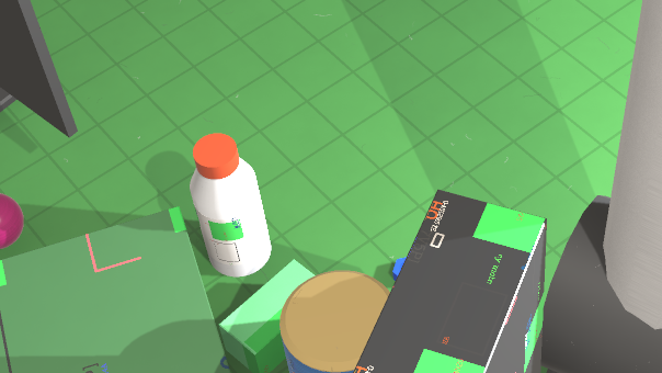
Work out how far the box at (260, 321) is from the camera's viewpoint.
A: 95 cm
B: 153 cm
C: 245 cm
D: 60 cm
A
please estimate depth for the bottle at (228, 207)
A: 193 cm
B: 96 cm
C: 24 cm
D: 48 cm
B
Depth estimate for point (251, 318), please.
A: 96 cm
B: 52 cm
A
